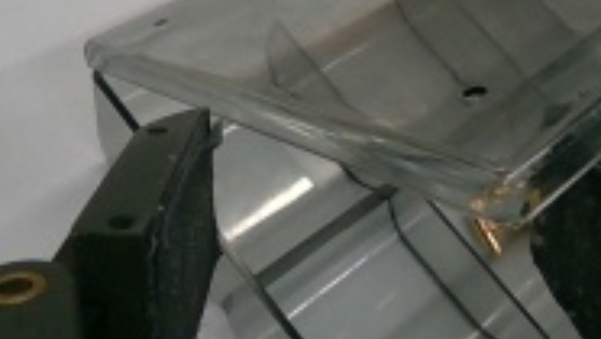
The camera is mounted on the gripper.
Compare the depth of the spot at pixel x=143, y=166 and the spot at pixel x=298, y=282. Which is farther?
spot at pixel x=298, y=282

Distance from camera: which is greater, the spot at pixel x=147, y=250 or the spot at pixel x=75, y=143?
spot at pixel x=75, y=143

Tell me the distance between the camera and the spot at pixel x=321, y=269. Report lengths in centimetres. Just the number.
20.3

